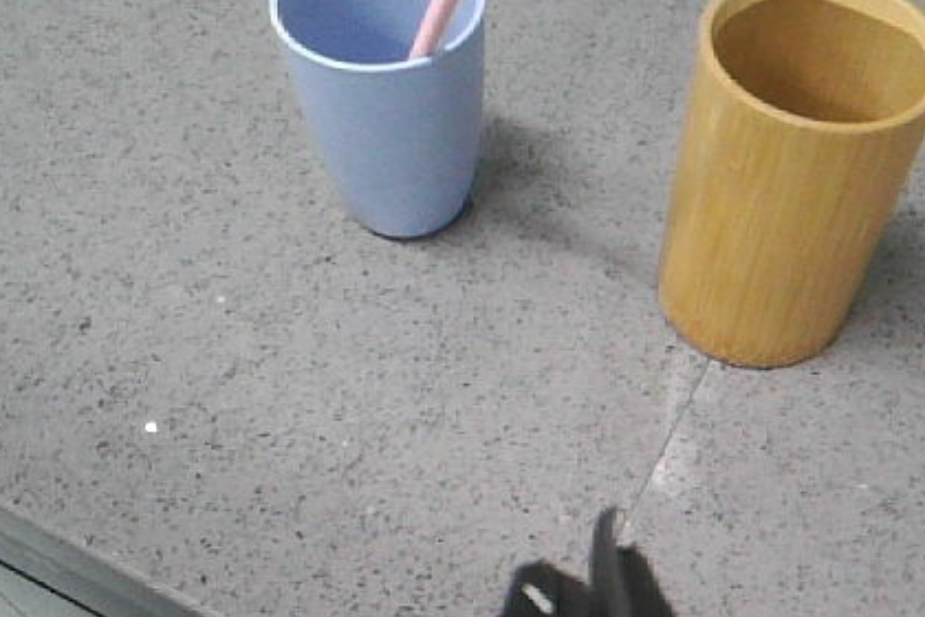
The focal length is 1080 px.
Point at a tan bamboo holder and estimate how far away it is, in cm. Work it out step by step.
Location: (822, 71)
Edge pixels: (685, 123), (891, 211)
Apparent size = √((891 - 685)² + (211 - 123)²) = 224 px
Physical size ≈ 7.7 cm
Depth = focal length × physical size / apparent size = 1080 × 7.7 / 224 = 37.1 cm
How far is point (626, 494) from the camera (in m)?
0.402
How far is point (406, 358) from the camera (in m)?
0.434
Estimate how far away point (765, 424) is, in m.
0.421
